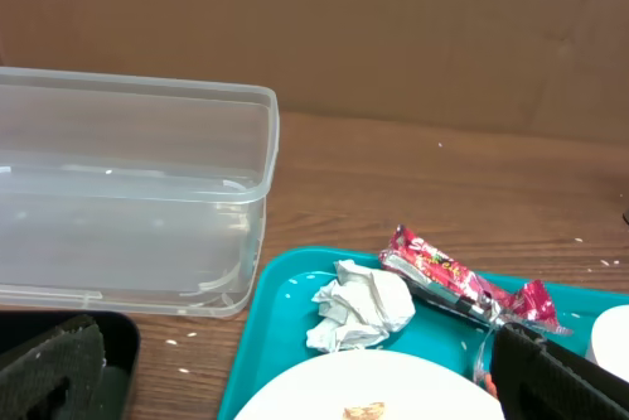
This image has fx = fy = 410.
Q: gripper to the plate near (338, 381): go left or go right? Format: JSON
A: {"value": "right"}
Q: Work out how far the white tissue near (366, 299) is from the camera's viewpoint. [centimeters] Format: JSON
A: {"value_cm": 27.8}
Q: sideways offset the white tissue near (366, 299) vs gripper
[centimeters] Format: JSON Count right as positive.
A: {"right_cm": 4.6}
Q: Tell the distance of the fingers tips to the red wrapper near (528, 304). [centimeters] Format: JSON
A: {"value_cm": 23.9}
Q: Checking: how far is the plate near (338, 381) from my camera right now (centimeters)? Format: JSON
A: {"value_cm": 24.5}
